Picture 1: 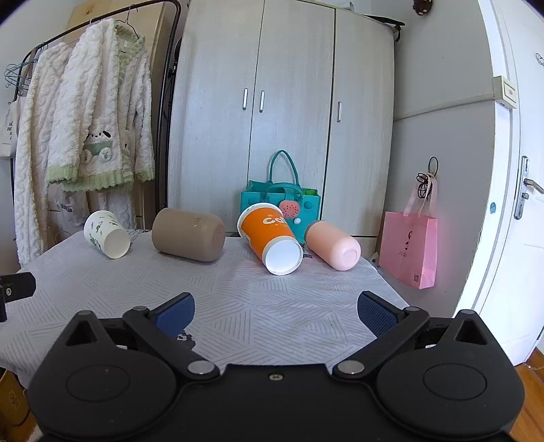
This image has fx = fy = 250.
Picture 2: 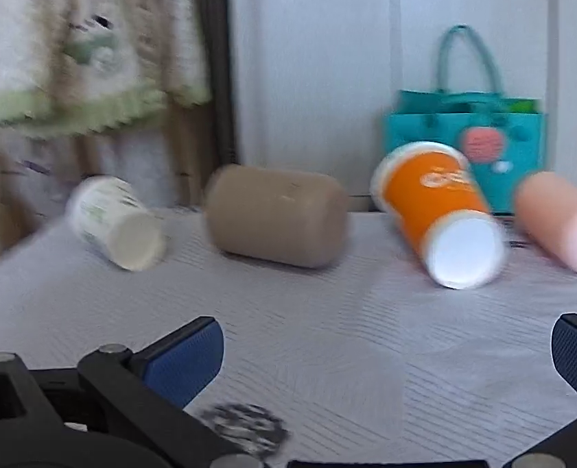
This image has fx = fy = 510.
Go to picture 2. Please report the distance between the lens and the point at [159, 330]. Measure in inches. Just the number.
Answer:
13.2
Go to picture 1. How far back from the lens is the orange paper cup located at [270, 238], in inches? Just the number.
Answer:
14.3
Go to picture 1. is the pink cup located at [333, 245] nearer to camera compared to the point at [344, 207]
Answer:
Yes
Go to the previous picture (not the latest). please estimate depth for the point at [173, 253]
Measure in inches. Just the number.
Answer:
14.8
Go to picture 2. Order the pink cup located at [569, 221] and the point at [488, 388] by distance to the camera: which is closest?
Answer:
point at [488, 388]
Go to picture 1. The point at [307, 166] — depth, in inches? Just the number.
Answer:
42.8
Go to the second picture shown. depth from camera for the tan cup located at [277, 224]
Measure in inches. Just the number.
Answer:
15.0
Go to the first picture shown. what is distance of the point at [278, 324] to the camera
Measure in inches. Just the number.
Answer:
10.1
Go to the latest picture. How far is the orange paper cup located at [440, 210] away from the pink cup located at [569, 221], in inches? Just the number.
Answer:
4.0
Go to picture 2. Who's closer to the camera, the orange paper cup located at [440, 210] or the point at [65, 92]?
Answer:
orange paper cup located at [440, 210]
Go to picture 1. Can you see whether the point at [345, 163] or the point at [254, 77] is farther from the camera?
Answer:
point at [345, 163]
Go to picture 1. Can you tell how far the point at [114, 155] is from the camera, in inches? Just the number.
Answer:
26.7
